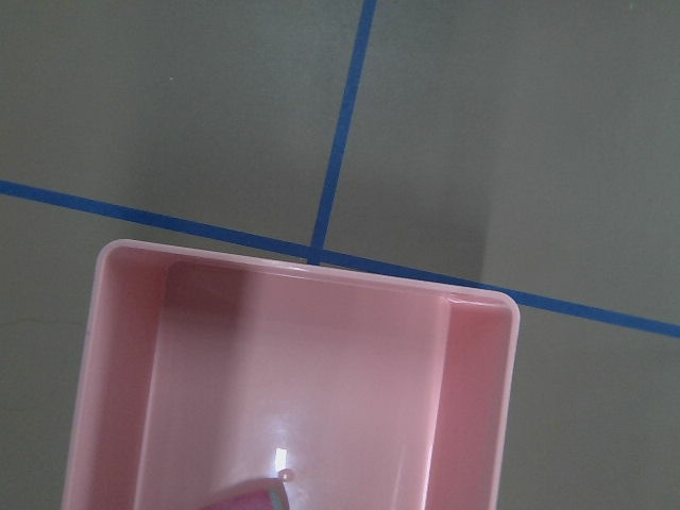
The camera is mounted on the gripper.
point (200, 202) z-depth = 377 millimeters
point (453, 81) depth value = 389 millimeters
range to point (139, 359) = 346 millimeters
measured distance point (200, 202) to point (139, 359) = 123 millimeters
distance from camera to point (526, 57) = 392 millimeters
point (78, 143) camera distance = 372 millimeters
